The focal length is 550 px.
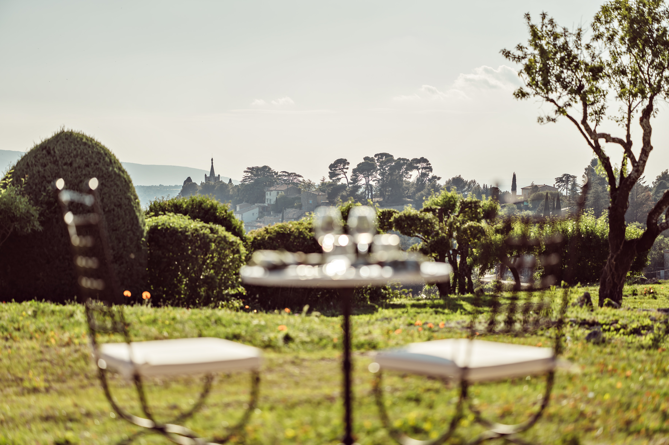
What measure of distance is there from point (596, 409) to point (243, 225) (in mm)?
11675

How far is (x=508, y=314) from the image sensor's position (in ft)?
11.5

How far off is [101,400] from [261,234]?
9951 mm

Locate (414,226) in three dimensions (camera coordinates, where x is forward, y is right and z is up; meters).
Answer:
(17.50, 2.52, -0.13)

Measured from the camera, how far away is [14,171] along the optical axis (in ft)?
37.3

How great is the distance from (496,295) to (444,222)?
1643cm

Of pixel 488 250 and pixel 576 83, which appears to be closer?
pixel 576 83

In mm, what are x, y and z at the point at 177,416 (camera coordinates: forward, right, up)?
(4293, -1218, -1503)

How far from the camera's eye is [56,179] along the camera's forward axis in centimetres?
1123

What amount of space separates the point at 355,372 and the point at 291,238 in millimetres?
9002

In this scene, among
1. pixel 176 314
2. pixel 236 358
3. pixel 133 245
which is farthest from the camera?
pixel 133 245

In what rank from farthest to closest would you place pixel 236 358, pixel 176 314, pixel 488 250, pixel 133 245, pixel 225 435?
pixel 488 250 > pixel 133 245 > pixel 176 314 > pixel 225 435 > pixel 236 358

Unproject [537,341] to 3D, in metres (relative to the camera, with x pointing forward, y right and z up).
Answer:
(7.68, 2.82, -1.65)

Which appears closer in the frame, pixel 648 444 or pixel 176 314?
pixel 648 444

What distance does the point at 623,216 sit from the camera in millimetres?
12180

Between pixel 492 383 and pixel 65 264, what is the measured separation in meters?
8.61

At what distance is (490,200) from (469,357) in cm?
2397

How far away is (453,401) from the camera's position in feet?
15.2

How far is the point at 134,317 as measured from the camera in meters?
8.07

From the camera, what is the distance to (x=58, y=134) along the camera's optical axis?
451 inches

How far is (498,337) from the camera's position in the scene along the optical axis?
8.03 metres

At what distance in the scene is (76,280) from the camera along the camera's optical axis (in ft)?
35.9

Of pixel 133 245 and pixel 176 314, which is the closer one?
pixel 176 314
